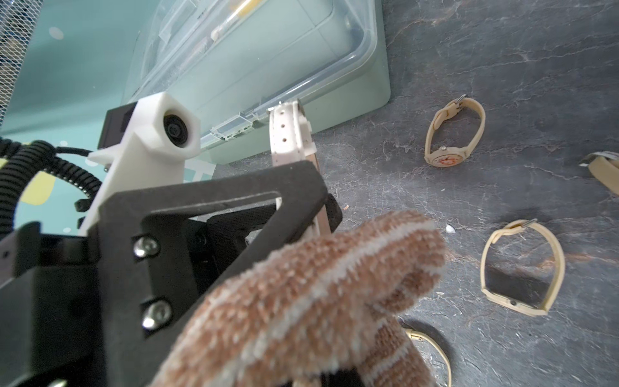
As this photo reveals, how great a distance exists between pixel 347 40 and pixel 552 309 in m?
0.29

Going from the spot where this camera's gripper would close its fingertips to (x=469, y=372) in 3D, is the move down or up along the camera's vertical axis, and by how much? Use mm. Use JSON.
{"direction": "down", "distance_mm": 112}

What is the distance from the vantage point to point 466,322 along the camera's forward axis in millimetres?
213

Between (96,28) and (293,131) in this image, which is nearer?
(293,131)

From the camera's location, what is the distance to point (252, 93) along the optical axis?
28.3cm

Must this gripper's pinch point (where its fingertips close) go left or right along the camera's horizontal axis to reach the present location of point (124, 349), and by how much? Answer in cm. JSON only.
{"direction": "left", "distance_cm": 5.0}

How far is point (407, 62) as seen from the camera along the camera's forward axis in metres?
0.30

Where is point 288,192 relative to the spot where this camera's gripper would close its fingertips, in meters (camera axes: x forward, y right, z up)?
(-0.022, -0.006, 0.049)

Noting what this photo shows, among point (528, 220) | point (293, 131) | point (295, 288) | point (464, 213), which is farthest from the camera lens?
point (464, 213)

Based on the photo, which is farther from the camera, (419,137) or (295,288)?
(419,137)

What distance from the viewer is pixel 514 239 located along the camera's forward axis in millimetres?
205

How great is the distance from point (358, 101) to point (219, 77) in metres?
0.18

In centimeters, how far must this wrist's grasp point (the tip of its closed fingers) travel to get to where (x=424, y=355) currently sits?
21.3

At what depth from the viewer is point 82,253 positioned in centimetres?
7.2

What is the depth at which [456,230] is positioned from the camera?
0.765ft

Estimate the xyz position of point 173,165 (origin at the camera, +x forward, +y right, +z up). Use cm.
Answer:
(13.2, -8.0, 1.3)

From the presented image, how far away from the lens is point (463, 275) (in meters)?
0.22

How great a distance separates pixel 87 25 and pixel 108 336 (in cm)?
52.4

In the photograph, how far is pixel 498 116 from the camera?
9.11 inches

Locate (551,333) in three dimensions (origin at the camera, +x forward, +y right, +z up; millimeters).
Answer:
(181, 207, -114)

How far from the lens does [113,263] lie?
0.226 feet

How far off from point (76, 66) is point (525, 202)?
2.159 ft

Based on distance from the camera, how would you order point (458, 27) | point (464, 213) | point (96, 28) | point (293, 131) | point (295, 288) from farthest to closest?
point (96, 28) → point (458, 27) → point (464, 213) → point (293, 131) → point (295, 288)

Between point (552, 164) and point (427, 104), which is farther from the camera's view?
point (427, 104)

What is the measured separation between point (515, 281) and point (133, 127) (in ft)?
1.04

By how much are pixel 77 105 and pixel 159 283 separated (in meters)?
0.51

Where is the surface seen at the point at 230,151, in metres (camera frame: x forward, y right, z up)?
(0.420, -0.143, 0.067)
